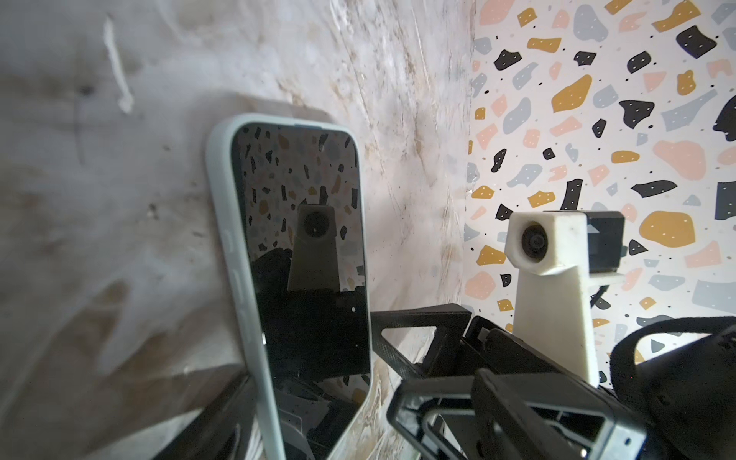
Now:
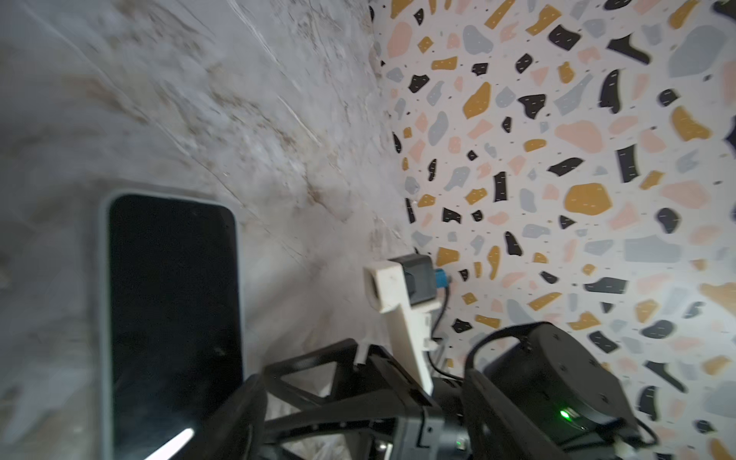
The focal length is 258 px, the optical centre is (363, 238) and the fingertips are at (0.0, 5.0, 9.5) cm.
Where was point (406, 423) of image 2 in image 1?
[612, 428]
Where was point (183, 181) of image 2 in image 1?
[330, 61]
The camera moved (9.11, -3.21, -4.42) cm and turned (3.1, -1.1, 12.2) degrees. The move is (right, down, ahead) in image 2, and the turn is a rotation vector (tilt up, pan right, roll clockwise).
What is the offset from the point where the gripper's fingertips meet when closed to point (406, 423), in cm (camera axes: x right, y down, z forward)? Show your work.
In image 1: (612, 428)
Lens distortion: small
Without the rotation = (612, 428) rotated by (-3.1, 1.1, -12.2) degrees = (670, 393)
Parallax in x = 670 - 406 = 264 px
Pixels from centre = 670 - 363 = 307 px
Depth = (focal length · move right - pixels from centre · move ahead) / parallax = (258 · 9.11 - 307 · (-4.42)) / 264 = (2350.38 - (-1356.94)) / 264 = 3707.32 / 264 = 14.0 cm
Right of the camera ≈ 2.3 cm
Down from the camera ≈ 9.3 cm
Offset = (right, down, depth) - fingertips = (2.3, 9.3, 14.0) - (0.0, 5.0, 9.5) = (2.3, 4.3, 4.5) cm
Would closing now pinch that exact spot? no
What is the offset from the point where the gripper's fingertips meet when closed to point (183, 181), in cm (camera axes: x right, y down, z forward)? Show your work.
In image 1: (330, 61)
Lens distortion: small
Without the rotation = (330, 61) rotated by (-3.1, 1.1, -12.2) degrees = (302, 91)
Parallax in x = 302 - 183 = 119 px
Pixels from centre = 302 - 363 = -61 px
Depth = (focal length · move right - pixels from centre · move ahead) / parallax = (258 · 9.11 - (-61) · (-4.42)) / 119 = (2350.38 - 269.62) / 119 = 2080.76 / 119 = 17.5 cm
Right of the camera ≈ -12.2 cm
Down from the camera ≈ -3.7 cm
Offset = (right, down, depth) - fingertips = (-12.2, -3.7, 17.5) - (0.0, 5.0, 9.5) = (-12.2, -8.7, 8.0) cm
Would closing now pinch that exact spot? no
